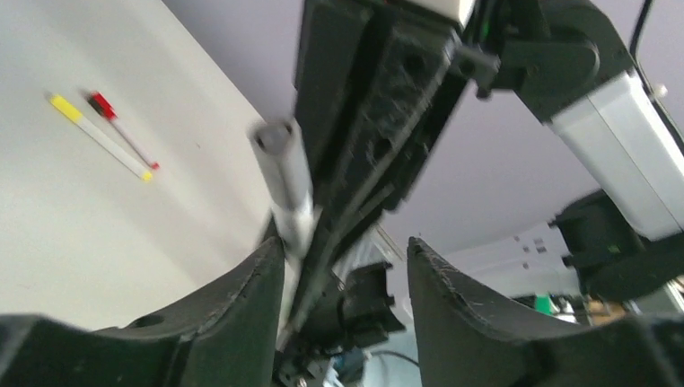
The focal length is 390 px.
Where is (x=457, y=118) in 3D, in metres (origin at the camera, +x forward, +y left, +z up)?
(0.656, -0.198, 0.129)

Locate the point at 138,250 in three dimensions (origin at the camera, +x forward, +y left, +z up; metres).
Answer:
(0.408, 0.214, -0.061)

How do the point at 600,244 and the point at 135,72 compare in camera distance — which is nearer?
the point at 600,244

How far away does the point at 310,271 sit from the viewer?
6.03 inches

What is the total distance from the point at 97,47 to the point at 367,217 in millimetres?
476

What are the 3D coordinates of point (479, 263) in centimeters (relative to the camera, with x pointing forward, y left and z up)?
(41.6, -15.1, -7.6)

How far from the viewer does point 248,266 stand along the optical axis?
0.111 meters

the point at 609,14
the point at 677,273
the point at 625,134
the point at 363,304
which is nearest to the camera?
the point at 625,134

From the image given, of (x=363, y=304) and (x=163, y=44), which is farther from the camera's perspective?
(x=163, y=44)

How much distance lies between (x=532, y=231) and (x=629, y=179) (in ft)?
0.454

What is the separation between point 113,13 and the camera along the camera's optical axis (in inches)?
20.95

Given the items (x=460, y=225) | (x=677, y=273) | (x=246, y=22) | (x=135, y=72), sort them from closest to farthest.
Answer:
(x=677, y=273), (x=135, y=72), (x=246, y=22), (x=460, y=225)

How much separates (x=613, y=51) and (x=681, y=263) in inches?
8.70

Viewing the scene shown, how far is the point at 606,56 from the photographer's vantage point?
0.206m

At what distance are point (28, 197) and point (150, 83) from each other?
0.230m

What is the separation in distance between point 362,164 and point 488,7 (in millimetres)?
122

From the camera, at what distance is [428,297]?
94 millimetres

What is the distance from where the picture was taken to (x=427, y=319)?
0.094 metres

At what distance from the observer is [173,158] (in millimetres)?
497

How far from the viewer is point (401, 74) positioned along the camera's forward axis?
136 mm

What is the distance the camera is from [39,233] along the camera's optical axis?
34.8 cm

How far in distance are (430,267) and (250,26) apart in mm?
656

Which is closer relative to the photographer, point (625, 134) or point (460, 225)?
point (625, 134)
